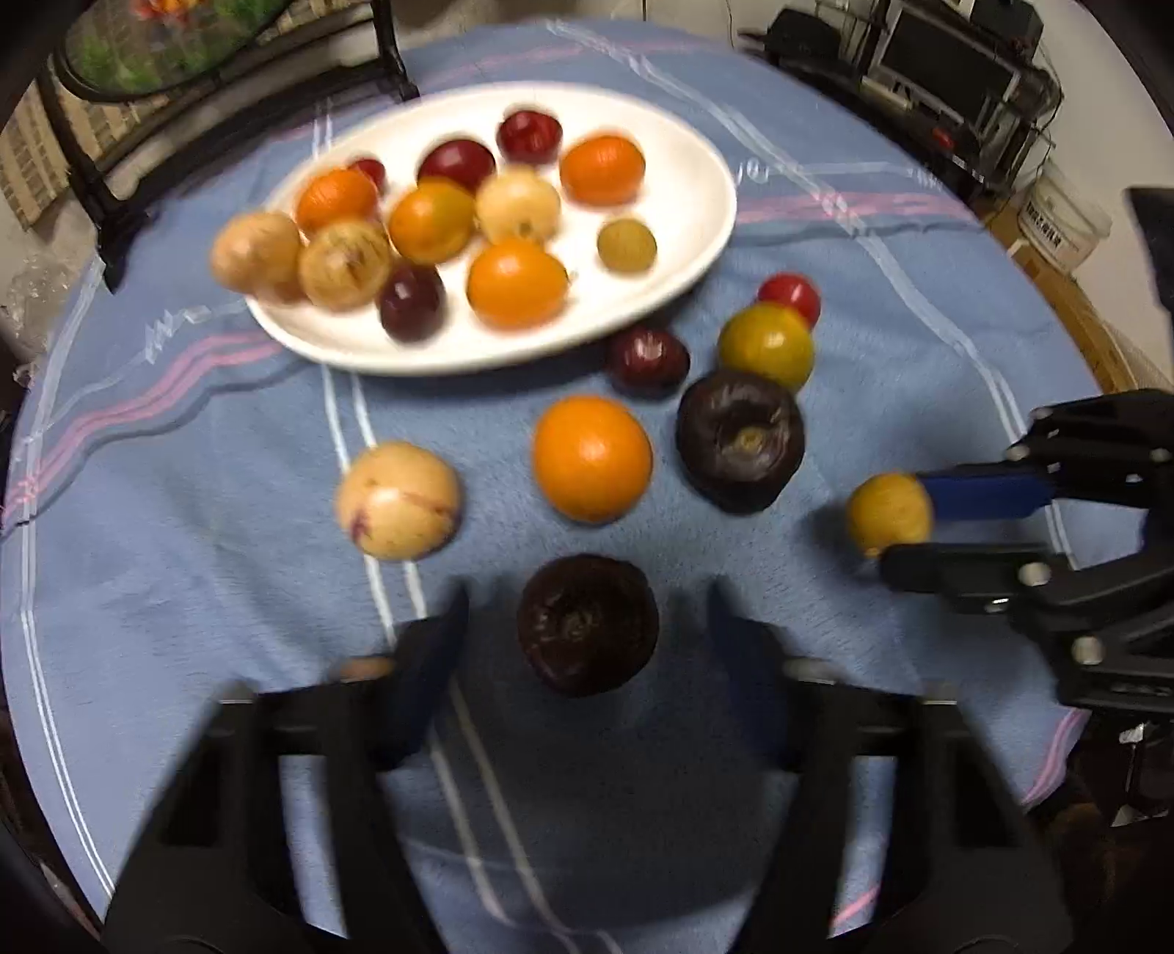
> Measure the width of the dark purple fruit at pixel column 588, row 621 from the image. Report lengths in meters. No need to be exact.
0.04 m
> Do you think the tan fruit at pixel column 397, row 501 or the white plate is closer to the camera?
the tan fruit
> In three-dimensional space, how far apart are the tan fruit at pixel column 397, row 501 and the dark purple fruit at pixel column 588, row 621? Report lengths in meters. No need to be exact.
0.07 m
